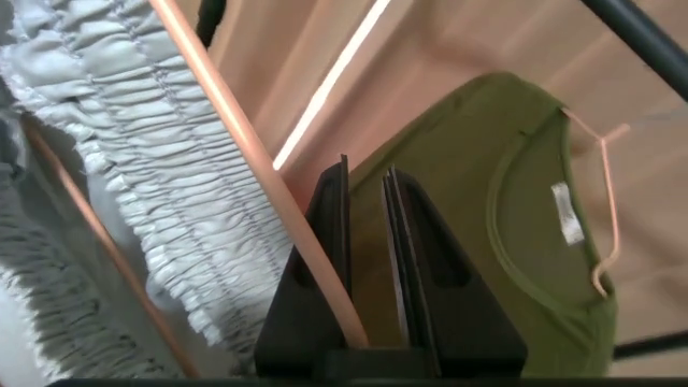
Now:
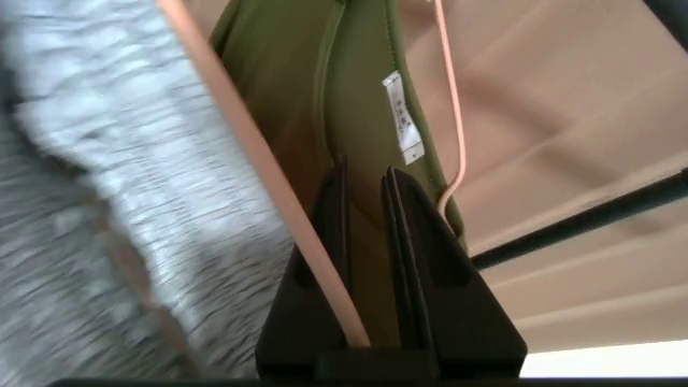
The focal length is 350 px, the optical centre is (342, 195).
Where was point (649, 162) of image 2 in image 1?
out of view
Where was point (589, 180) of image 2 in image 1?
out of view
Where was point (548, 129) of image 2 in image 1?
[668, 252]
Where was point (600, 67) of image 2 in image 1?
out of view
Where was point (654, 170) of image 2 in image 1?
out of view
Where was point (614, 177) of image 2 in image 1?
out of view
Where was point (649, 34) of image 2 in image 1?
out of view
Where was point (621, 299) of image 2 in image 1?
out of view
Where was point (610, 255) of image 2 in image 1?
out of view
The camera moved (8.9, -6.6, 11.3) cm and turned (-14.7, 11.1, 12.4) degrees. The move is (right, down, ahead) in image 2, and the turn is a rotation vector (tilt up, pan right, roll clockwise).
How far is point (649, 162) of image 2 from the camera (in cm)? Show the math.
Match in image 1: out of view, so can't triangulate
Depth by eye ≈ 57.3 cm
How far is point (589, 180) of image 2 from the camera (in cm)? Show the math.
Match in image 1: out of view, so can't triangulate
Depth by eye ≈ 62.0 cm
